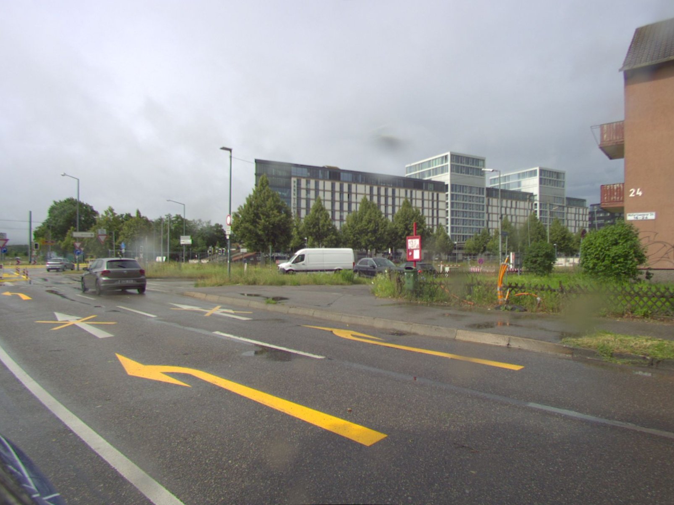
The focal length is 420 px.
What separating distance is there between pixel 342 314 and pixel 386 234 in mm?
68354

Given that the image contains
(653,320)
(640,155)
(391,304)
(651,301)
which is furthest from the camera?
(640,155)

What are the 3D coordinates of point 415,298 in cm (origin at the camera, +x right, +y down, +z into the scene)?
(241, 137, 1285)

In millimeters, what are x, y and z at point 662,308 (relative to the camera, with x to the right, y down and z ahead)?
(7177, 1208, 9064)

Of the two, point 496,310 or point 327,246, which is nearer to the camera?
point 496,310

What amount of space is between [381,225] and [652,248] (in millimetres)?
59992

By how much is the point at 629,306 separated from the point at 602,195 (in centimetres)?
1218

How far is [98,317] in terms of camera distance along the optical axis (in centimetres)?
1088

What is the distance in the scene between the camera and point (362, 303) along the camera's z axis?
42.8 feet

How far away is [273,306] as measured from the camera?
11.9 m

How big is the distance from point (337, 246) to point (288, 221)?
423 inches

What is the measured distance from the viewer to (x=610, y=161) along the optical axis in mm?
21672

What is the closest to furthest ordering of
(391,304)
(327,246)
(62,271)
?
(391,304), (62,271), (327,246)

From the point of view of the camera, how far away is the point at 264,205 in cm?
6851

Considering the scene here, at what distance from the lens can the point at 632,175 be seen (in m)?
17.6

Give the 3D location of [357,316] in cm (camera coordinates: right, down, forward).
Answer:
(46, 145, 981)

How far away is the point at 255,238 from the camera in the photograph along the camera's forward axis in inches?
2601

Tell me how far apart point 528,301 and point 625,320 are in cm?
220

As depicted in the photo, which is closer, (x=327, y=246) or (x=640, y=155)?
(x=640, y=155)

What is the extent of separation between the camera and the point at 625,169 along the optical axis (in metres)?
17.8

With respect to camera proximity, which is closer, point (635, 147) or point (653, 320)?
point (653, 320)

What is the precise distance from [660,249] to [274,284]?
17.5 m

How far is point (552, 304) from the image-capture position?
32.9 feet
